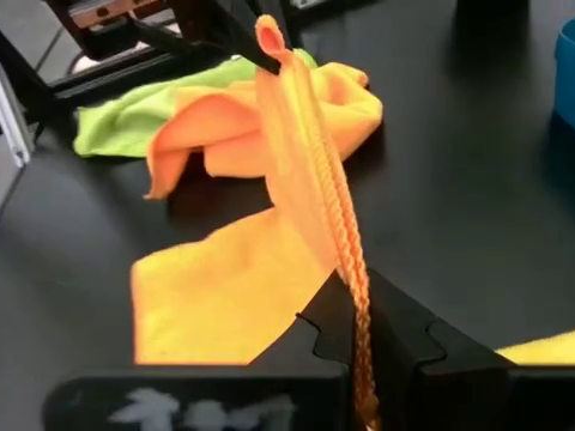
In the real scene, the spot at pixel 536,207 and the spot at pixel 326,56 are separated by 11 inches, point to point.
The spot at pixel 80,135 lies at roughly 19 inches from the camera.
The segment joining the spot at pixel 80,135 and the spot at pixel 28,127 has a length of 5 inches.
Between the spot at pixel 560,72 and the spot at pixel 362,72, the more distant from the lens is the spot at pixel 362,72.
